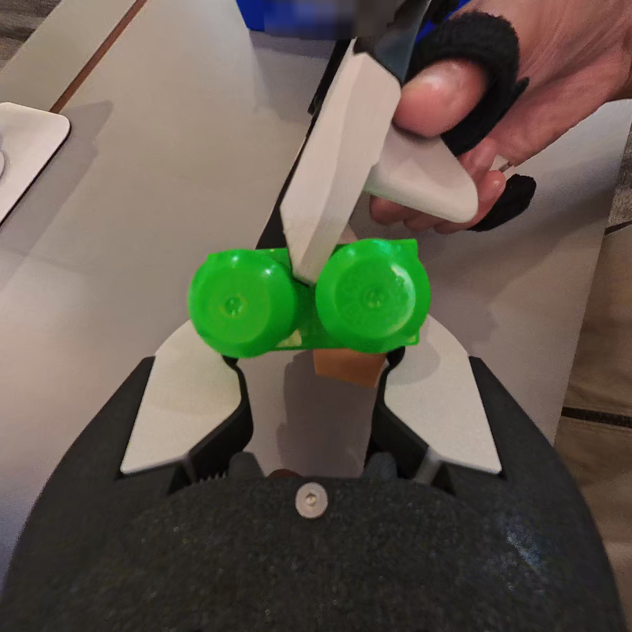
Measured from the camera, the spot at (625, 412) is 169 mm away.
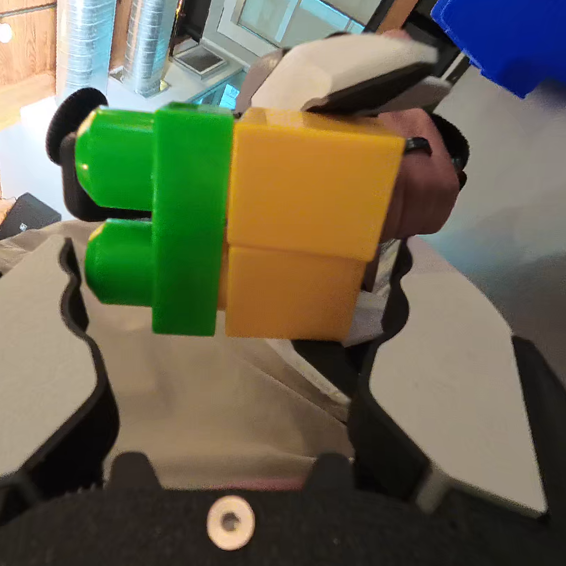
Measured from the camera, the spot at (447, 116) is 547 mm away.
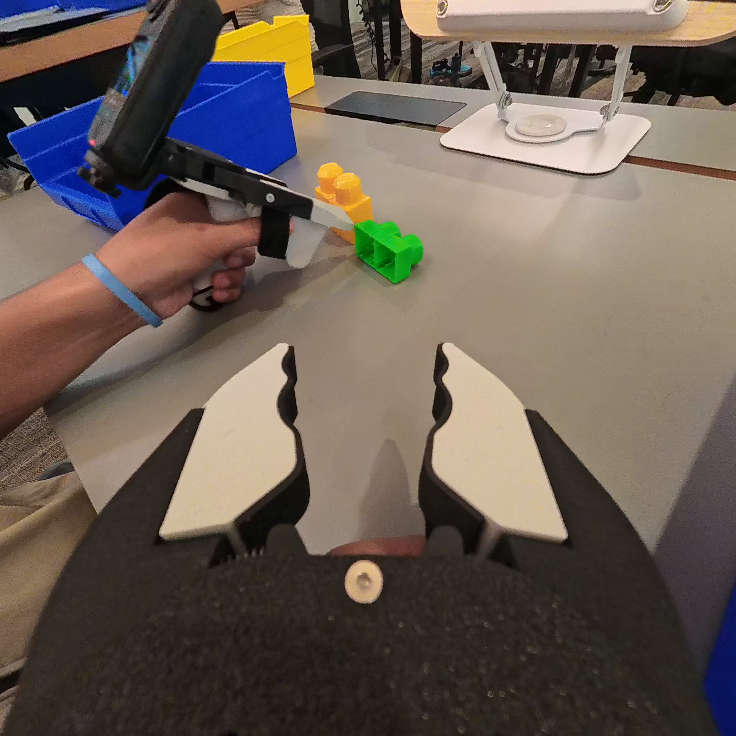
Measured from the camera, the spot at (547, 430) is 83 mm away.
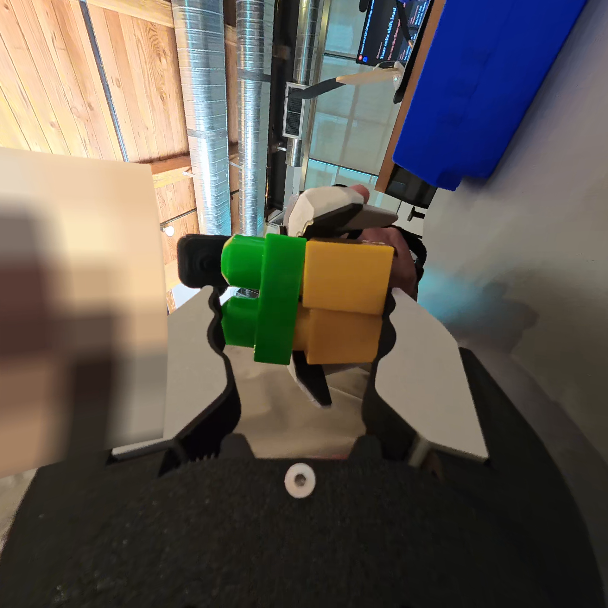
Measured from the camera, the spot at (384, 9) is 2737 mm away.
